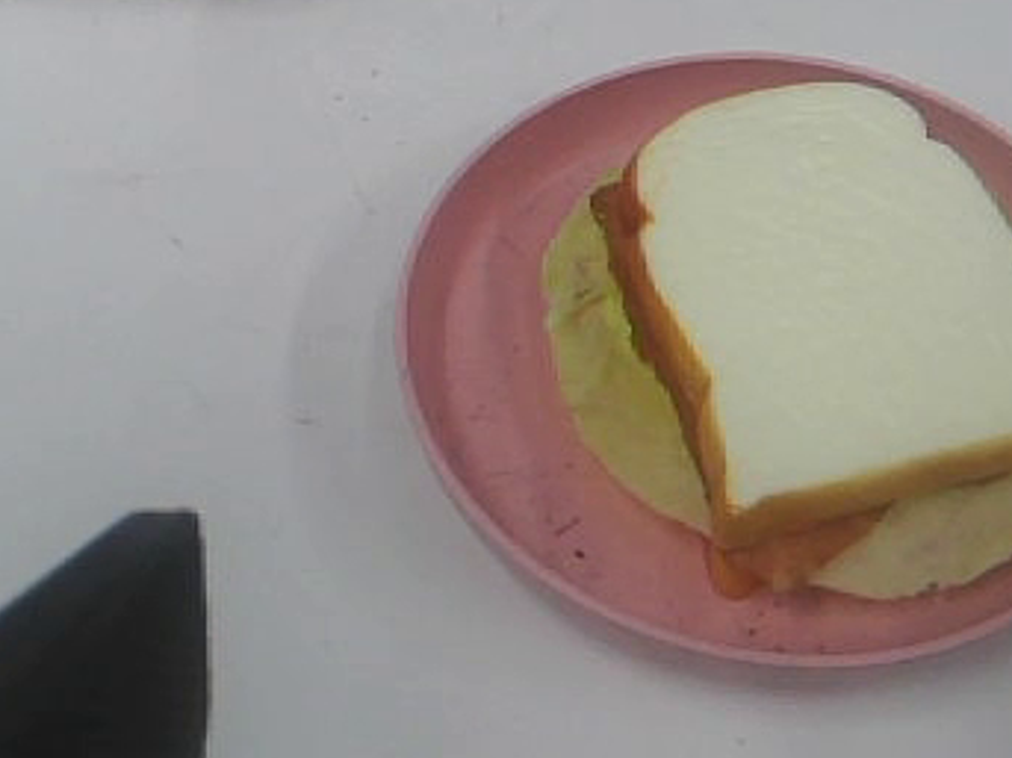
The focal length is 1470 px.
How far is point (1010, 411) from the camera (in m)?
0.359
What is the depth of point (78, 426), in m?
0.414
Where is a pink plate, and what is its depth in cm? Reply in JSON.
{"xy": [508, 455], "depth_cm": 40.0}
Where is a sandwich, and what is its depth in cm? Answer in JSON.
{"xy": [818, 358], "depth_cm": 36.7}
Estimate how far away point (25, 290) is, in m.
0.445
